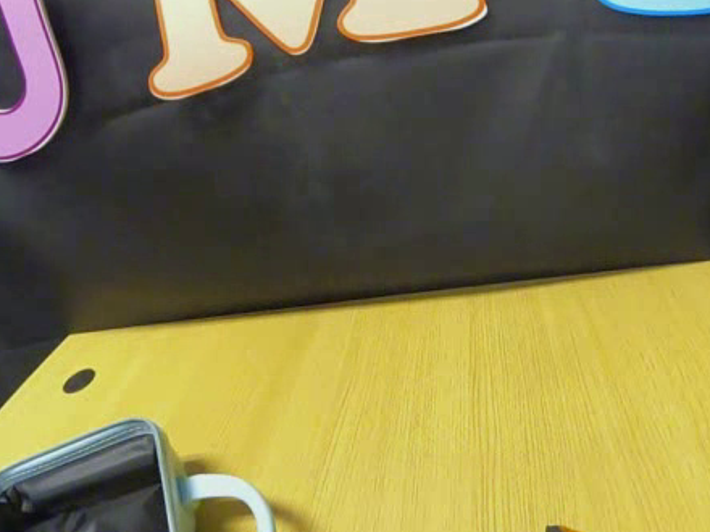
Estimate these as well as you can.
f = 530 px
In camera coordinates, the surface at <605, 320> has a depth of 0.501 m.
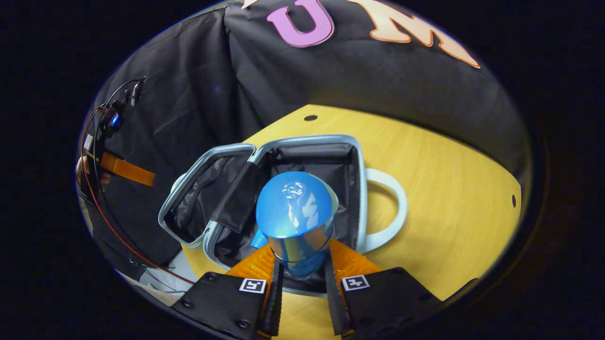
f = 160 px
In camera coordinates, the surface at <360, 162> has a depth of 0.231 m.
